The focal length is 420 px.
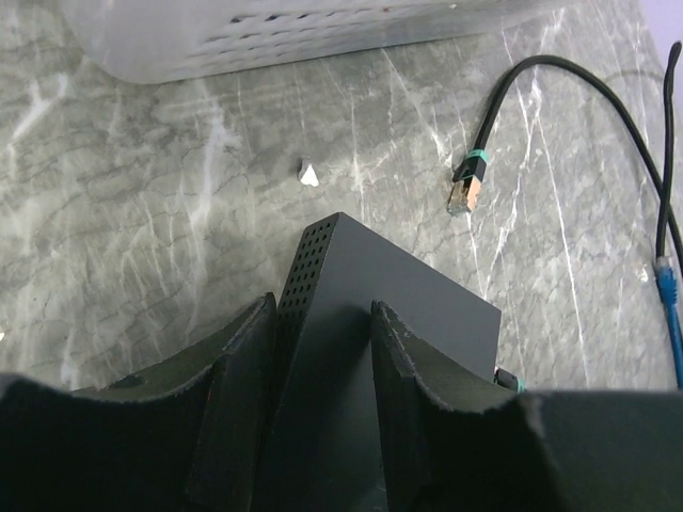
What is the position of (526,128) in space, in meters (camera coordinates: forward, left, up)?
(0.297, -0.134, 0.093)

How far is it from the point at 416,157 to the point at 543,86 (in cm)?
18.0

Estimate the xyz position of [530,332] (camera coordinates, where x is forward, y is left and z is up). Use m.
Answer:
(0.252, -0.116, -0.045)

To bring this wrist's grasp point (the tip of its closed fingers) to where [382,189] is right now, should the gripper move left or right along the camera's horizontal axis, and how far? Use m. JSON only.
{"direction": "right", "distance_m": 0.027}

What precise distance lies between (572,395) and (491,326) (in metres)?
0.169

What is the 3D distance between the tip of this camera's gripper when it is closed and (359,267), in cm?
2.2

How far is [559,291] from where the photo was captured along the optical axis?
0.920 ft

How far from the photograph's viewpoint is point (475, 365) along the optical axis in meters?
0.180

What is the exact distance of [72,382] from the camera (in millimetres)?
118

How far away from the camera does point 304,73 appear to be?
0.621ft

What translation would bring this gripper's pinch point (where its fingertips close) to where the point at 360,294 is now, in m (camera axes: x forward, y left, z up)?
(0.008, -0.013, 0.004)

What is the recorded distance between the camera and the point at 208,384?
7.7 centimetres

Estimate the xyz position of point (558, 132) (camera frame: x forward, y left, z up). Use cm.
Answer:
(32.6, -17.2, 9.9)

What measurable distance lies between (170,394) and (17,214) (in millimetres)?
91

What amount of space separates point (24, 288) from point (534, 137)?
0.311 m

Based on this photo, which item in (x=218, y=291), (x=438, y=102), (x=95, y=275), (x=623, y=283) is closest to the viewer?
(x=95, y=275)

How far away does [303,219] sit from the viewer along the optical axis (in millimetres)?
174

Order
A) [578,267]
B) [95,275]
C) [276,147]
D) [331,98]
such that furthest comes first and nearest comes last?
[578,267]
[331,98]
[276,147]
[95,275]

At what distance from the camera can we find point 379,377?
12.2 centimetres

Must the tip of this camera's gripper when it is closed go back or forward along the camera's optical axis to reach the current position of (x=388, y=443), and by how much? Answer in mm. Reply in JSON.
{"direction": "back", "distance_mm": 51}

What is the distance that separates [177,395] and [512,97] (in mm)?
305

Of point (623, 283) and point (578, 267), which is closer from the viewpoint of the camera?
point (578, 267)

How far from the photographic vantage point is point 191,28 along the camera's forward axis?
0.320 ft

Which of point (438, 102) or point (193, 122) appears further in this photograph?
point (438, 102)

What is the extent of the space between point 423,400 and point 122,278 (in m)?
0.107

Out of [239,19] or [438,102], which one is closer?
[239,19]

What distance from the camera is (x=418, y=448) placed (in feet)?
0.203
